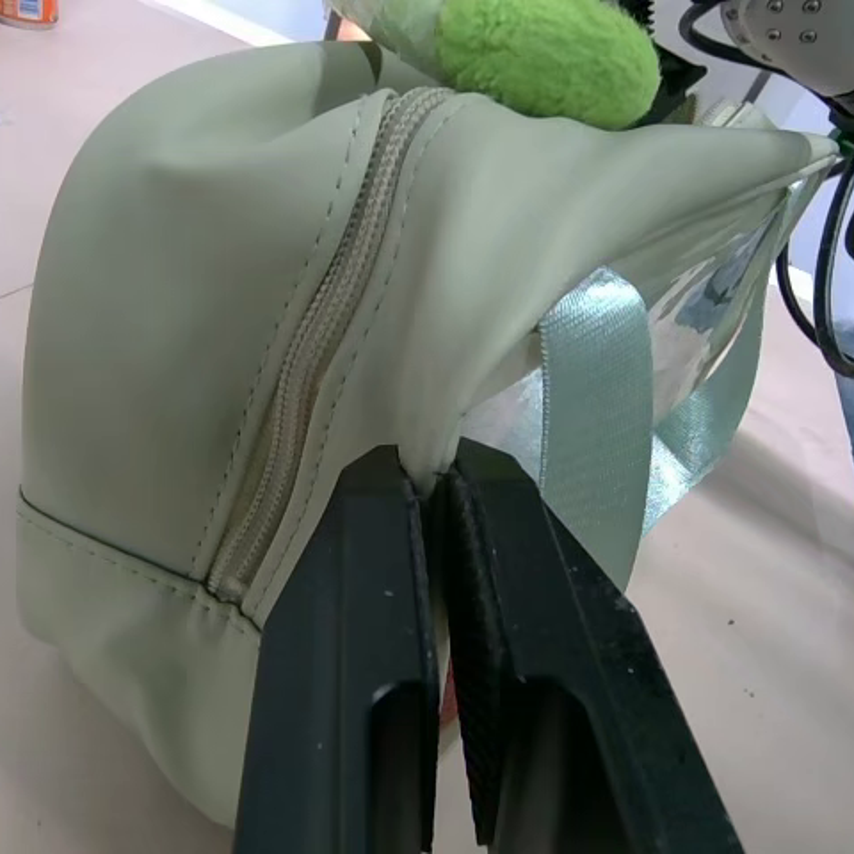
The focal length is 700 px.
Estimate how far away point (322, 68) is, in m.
0.125
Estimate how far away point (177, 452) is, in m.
0.119
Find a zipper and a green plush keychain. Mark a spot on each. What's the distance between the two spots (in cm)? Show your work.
Zipper: at (273, 470), depth ~ 11.3 cm
Green plush keychain: at (577, 61), depth ~ 11.8 cm
Difference across the image ~ 8.6 cm
Depth difference = 11.8 - 11.3 = 0.5 cm
Straight-line distance = sqrt(difference across the image**2 + depth difference**2) = sqrt(8.6**2 + 0.5**2) = 8.6 cm
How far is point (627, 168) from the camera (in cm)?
11.5
